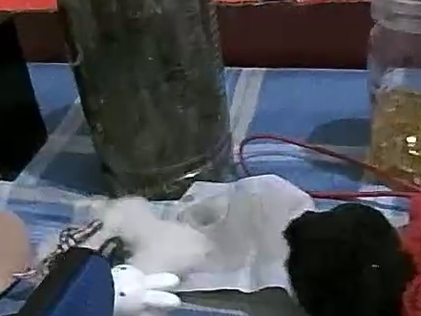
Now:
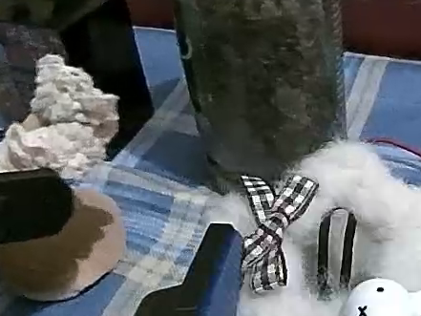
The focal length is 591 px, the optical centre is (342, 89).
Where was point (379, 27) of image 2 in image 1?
[254, 39]
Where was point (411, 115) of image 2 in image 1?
[292, 113]
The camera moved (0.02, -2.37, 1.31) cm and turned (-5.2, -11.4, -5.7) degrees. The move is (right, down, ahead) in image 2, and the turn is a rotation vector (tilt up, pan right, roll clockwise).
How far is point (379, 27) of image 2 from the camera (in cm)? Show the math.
Match in image 1: (254, 39)
Lens distortion: small
Without the rotation = (254, 39) rotated by (5.2, 11.4, 5.7) degrees = (380, -18)
Shift in y = -18 − 27 = -45 px
Pixels from centre = -18 − 89 = -107 px
Depth = (focal length × move down − pixels from centre × move ahead) ÷ shift = (591 × (-2.37) − (-107) × 1.31) ÷ (-45) = (-1400.67 − (-140.17)) ÷ (-45) = -1260.5 ÷ (-45) = 28.0 cm
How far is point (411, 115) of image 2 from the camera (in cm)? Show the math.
Match in image 1: (292, 113)
Lens distortion: small
Without the rotation = (292, 113) rotated by (5.2, 11.4, 5.7) degrees = (410, 60)
Shift in y = 60 − 115 = -55 px
Pixels from centre = 60 − 89 = -29 px
Depth = (focal length × move down − pixels from centre × move ahead) ÷ shift = (591 × (-2.37) − (-29) × 1.31) ÷ (-55) = (-1400.67 − (-37.99)) ÷ (-55) = -1362.68 ÷ (-55) = 24.8 cm
